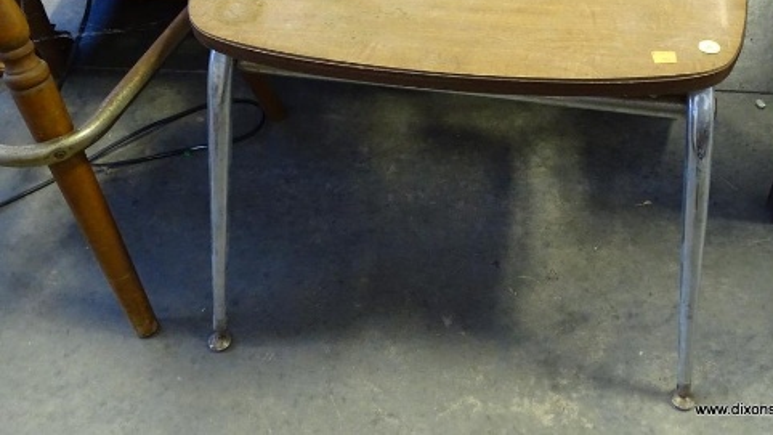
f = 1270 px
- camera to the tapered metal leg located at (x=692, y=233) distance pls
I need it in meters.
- Approx. 1.488 meters.
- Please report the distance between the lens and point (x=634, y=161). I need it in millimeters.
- Approx. 2028 millimeters.
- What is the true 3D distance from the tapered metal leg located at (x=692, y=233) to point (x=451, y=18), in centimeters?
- Approx. 38.7 centimeters.
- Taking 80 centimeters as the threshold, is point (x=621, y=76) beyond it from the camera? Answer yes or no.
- Yes.
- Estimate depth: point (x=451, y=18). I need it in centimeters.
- Approx. 139.6 centimeters.
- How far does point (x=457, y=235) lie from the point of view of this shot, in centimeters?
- Approx. 191.4 centimeters.
